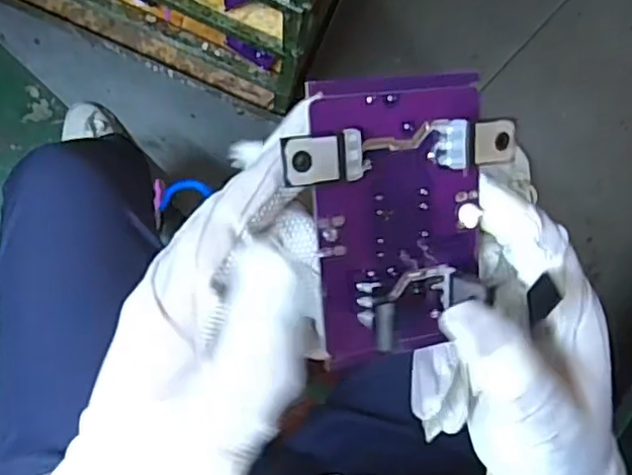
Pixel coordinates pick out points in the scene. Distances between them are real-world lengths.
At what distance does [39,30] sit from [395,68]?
0.580m

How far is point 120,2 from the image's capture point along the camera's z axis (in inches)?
33.32

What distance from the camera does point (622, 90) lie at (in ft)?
3.697

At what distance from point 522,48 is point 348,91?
103.0 centimetres

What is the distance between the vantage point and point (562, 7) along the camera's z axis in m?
1.144

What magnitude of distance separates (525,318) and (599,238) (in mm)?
967

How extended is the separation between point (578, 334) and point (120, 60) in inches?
37.51

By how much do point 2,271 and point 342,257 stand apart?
1.350 ft

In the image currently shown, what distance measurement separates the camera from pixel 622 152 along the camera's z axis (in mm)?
1111

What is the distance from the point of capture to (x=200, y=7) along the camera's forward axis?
0.728 metres

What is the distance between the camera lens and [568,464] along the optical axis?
0.688ft

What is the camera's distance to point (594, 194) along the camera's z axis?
1.100 m

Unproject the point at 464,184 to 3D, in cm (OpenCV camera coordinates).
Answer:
(5.4, -1.9, 23.1)

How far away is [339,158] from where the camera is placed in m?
0.205

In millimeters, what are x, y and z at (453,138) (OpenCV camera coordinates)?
(48, -34, 221)

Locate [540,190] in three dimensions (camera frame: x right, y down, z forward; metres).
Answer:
(0.396, -0.080, 1.112)

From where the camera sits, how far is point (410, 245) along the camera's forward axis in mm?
229
